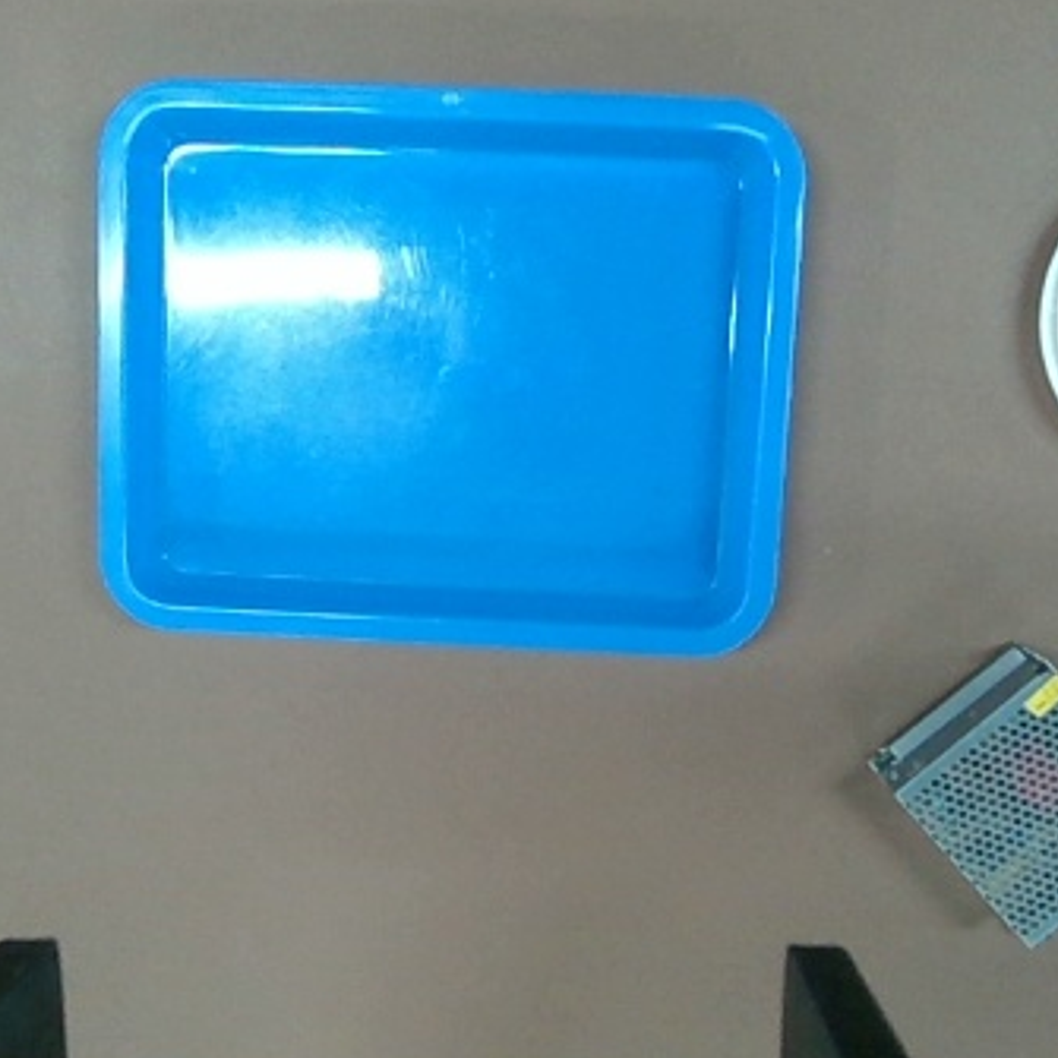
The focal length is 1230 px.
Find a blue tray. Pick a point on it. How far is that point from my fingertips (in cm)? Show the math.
Where the fingertips would meet: at (422, 1013), depth ≈ 16.4 cm
Blue tray: at (443, 348), depth ≈ 61.4 cm
Forward = object depth - fingertip depth = 61.4 - 16.4 = 45.0 cm
Right of the fingertips ≈ -1.8 cm
Down from the fingertips ≈ -16.3 cm
Total distance = √(forward² + right² + down²) = √(45.0² + (-1.8)² + (-16.3)²) = 47.9 cm
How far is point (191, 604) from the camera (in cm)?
60.9
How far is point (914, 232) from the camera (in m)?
0.601
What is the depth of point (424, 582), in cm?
63.1
